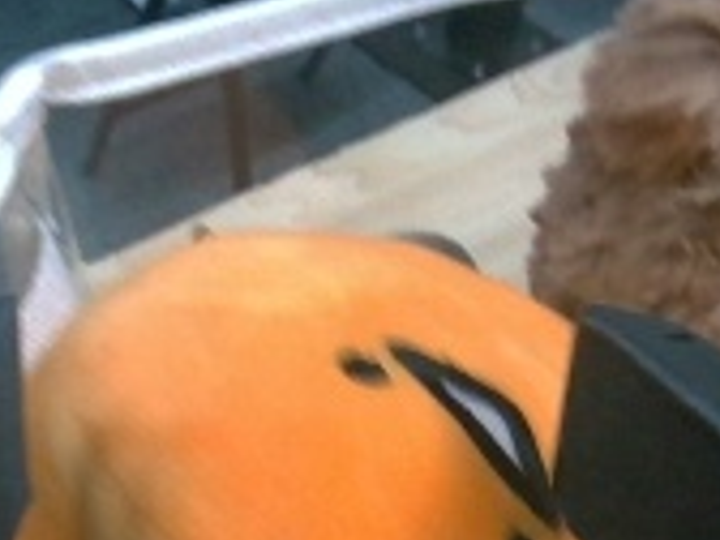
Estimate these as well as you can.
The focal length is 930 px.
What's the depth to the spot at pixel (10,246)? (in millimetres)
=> 149
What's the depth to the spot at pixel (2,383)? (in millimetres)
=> 91
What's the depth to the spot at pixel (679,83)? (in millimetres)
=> 151
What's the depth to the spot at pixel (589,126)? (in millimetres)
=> 173
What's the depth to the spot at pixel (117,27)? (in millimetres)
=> 1583
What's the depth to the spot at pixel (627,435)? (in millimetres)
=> 95
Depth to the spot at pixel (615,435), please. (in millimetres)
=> 97
